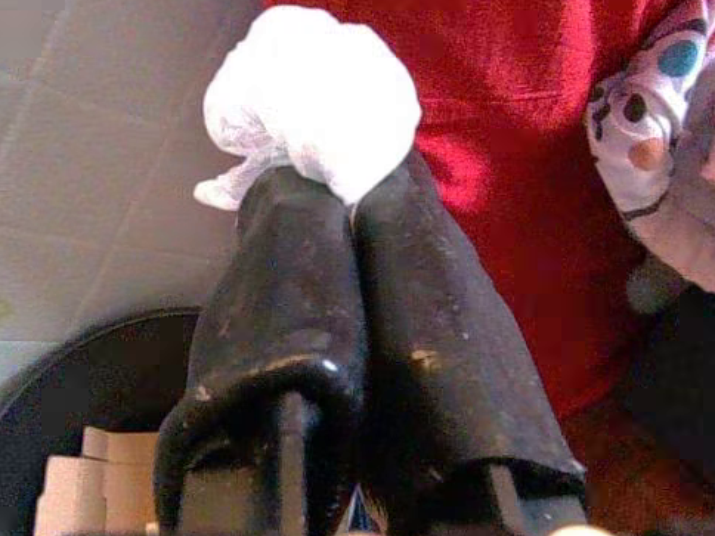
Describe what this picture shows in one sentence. Two dark gripper fingers hold a crumpled white wad, with red fabric and a spotted cloth to the right and pale tiles and a round black container to the left.
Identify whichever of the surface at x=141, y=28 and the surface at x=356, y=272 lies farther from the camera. the surface at x=141, y=28
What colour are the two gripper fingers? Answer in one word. Black
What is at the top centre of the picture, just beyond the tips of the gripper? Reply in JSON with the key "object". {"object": "crumpled white tissue or cloth"}
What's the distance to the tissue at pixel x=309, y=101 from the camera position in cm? around 7.0 centimetres
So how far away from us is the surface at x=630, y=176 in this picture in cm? around 41.8 centimetres
